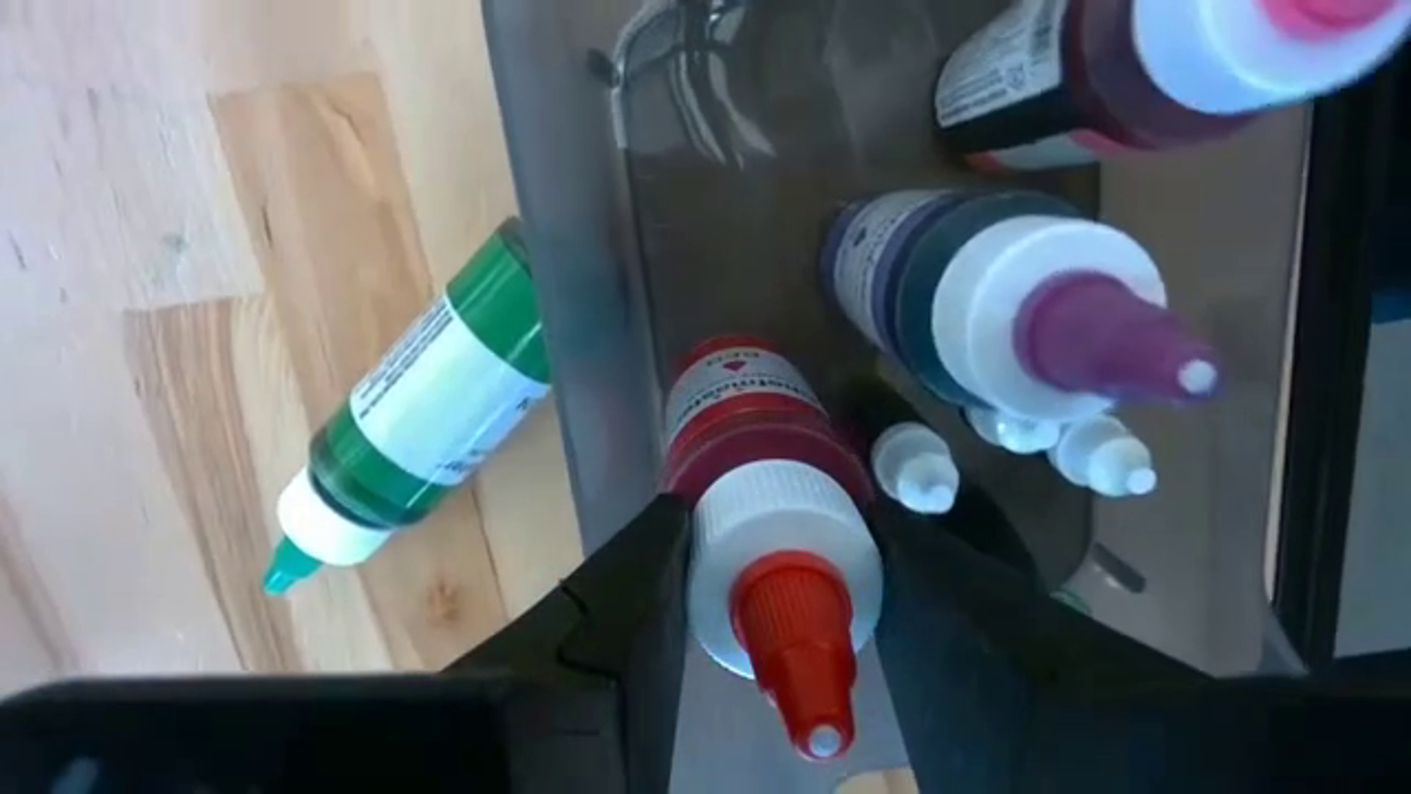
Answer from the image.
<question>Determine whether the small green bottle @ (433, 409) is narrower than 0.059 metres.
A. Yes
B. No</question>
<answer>A</answer>
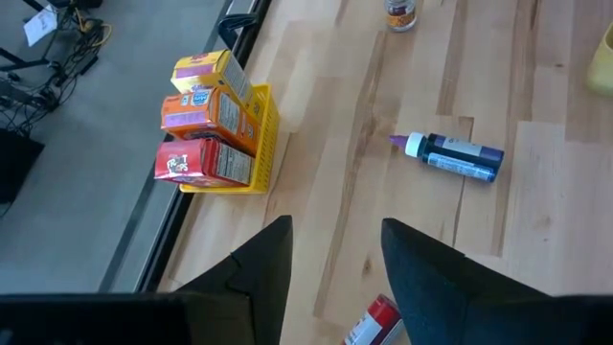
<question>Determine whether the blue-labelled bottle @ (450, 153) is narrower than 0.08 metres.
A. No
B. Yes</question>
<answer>B</answer>
